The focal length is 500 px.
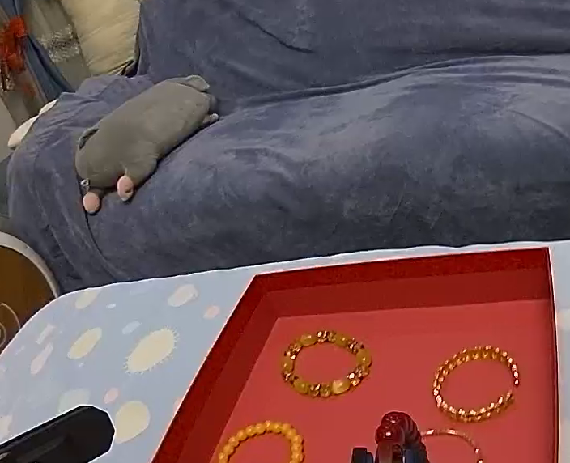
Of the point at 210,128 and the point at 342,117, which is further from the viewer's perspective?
the point at 210,128

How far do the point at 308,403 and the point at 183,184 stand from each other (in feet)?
2.686

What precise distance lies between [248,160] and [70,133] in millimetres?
620

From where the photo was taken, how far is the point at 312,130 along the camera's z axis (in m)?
1.032

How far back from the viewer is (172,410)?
39.9cm

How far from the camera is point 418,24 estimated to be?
1109 millimetres

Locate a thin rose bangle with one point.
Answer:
[461, 461]

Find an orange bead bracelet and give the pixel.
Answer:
(260,457)

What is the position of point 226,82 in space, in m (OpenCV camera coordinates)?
(-0.190, -0.459, 1.489)

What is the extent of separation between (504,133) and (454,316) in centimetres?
51.2

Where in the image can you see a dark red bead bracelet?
[393, 437]

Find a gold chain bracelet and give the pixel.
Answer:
(477,395)

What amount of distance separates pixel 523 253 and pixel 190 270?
87.8 cm

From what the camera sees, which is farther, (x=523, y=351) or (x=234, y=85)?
(x=234, y=85)

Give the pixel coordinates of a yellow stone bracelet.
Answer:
(329, 364)

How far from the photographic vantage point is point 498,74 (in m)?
0.901

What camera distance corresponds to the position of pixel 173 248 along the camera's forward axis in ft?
3.604

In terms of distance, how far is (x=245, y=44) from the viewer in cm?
144.5

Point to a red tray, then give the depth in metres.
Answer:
[193, 405], 0.332 metres

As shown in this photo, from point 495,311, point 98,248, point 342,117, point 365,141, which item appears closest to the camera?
point 495,311

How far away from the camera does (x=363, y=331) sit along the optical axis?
384mm

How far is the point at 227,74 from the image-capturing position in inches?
58.39

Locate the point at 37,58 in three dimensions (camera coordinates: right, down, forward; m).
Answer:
(-0.916, -0.664, 1.605)
